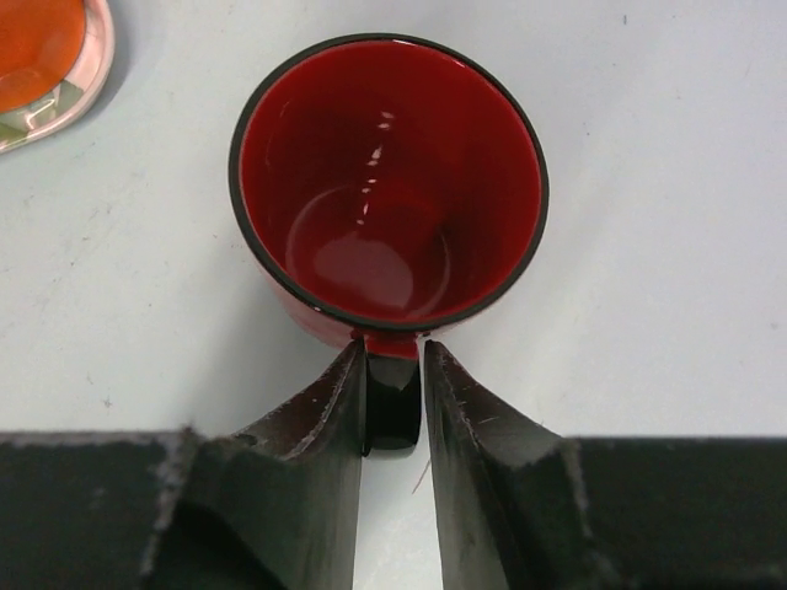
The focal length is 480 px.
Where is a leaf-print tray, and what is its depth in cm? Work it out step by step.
Pixel: (51, 113)
Endpoints: (17, 147), (111, 22)
Size in the image = √((111 - 17)² + (147 - 22)²) = 156 px
Actual size ≈ 6.5 cm
Depth = focal length · actual size / size in the image = 480 · 6.5 / 156 = 20.0 cm
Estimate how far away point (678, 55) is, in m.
0.24
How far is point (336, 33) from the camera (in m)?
0.22
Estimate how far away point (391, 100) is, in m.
0.16
